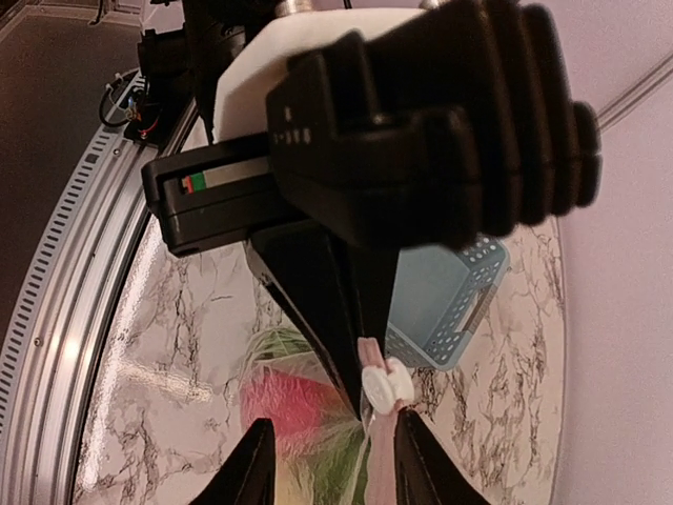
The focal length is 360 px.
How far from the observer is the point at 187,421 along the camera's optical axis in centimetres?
35.6

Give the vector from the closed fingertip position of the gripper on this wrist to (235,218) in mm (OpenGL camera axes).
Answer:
(-27, 60, -4)

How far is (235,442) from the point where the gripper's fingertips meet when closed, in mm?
334

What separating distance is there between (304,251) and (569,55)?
727 mm

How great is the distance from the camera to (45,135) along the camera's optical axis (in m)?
0.414

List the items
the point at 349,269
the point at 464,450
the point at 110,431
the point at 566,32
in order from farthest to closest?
the point at 566,32
the point at 464,450
the point at 110,431
the point at 349,269

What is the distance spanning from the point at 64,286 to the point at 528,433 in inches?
27.46

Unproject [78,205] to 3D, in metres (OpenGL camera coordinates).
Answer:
(-0.331, 0.058, -0.400)

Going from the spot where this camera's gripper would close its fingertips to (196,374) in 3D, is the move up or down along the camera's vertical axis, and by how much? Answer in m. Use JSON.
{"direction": "down", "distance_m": 0.090}

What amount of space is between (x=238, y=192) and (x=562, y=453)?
2.238 ft

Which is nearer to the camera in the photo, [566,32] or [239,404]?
[239,404]

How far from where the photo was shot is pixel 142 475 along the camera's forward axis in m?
0.316

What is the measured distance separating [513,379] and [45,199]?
73.6 cm

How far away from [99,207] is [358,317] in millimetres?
432

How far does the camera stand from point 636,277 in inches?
18.03

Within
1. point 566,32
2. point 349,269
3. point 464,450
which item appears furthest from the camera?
point 566,32

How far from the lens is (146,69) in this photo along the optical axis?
39.2cm

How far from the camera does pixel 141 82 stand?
49.6 cm

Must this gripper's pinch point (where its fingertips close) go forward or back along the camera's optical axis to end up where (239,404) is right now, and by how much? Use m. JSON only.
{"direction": "forward", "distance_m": 0.287}

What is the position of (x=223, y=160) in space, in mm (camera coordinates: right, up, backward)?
(-29, 25, -96)

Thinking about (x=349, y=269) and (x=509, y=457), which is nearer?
(x=349, y=269)

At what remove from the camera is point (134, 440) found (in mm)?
329

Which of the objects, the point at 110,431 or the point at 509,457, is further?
the point at 509,457

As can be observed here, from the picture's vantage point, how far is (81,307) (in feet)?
1.184

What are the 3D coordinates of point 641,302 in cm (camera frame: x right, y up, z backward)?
(51.6, -8.7, -43.5)

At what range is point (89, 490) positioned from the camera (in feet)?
0.944

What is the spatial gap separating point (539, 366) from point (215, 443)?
51.1 cm
